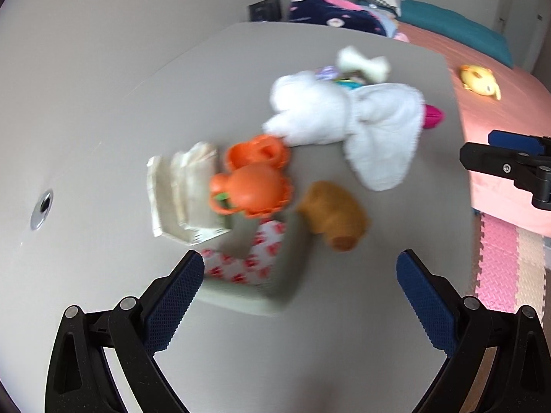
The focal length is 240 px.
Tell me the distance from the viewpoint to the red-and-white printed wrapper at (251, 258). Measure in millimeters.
It's roughly 132 millimeters from the lens.
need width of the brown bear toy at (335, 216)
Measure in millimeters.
I'd say 43 millimeters.
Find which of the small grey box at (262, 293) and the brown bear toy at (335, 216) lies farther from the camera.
The brown bear toy.
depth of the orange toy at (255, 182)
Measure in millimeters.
I'd say 150 millimeters.
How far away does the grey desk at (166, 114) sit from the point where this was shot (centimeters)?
It's 24.7 centimeters away.
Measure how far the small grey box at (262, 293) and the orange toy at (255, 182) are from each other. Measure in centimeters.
About 7.1 centimeters.
